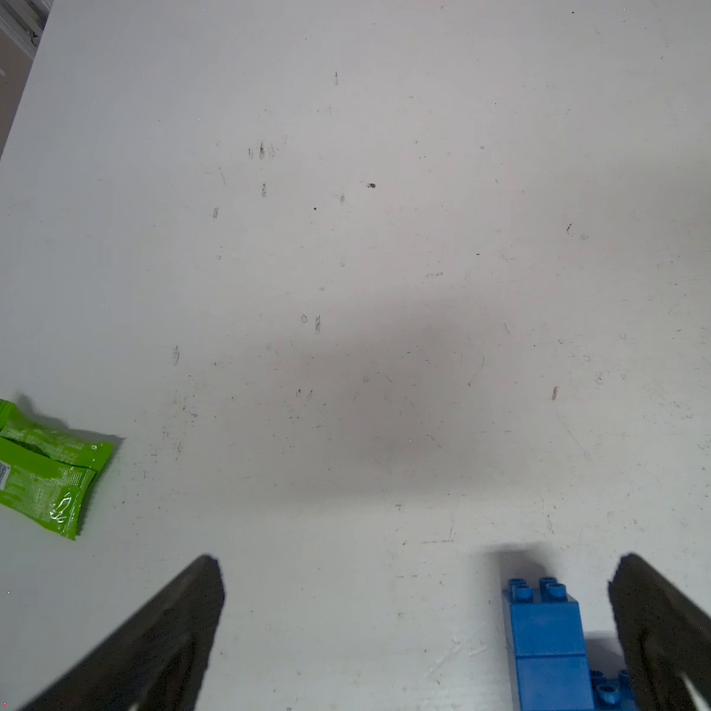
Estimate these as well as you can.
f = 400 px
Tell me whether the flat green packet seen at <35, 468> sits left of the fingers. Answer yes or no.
yes
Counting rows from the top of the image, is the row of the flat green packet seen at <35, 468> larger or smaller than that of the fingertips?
smaller
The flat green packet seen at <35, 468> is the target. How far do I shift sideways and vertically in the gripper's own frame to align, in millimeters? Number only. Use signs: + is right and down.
-226, 80
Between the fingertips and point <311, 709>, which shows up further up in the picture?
the fingertips
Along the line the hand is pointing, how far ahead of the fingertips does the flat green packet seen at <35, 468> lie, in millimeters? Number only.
120
